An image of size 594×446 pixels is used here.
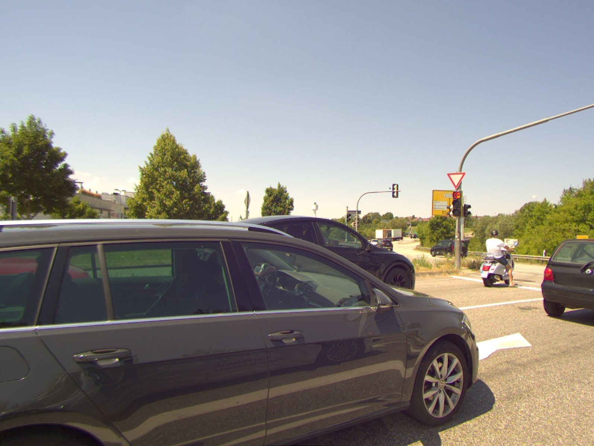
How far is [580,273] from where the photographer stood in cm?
606

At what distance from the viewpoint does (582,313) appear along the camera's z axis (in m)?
6.51

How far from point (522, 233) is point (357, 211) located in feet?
146

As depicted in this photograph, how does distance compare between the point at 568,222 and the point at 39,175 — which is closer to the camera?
the point at 39,175

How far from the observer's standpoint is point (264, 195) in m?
49.3

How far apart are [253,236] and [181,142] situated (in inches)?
1064

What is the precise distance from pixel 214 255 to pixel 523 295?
336 inches

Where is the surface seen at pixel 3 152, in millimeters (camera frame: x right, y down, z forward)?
(-17152, -3953, 21569)

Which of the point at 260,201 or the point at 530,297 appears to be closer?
the point at 530,297

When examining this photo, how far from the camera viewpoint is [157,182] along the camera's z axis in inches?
1041

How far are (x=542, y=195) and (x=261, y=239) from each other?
79140mm

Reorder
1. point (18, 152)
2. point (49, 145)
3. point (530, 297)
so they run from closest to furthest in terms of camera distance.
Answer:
1. point (530, 297)
2. point (18, 152)
3. point (49, 145)

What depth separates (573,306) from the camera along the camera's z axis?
7.28 meters

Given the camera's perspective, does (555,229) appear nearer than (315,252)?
No

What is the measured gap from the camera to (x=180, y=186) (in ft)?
87.8

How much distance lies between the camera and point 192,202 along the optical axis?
2772 centimetres

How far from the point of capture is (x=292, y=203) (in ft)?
162

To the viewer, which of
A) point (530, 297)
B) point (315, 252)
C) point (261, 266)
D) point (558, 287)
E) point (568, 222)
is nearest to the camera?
point (315, 252)

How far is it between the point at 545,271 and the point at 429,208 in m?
47.1

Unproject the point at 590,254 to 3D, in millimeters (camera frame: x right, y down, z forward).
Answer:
(5432, 558, 6714)

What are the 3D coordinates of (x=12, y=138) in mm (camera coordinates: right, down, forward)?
(-17127, -4859, 22178)

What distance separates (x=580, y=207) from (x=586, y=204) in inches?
30.1

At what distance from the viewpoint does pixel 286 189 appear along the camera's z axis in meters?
49.4
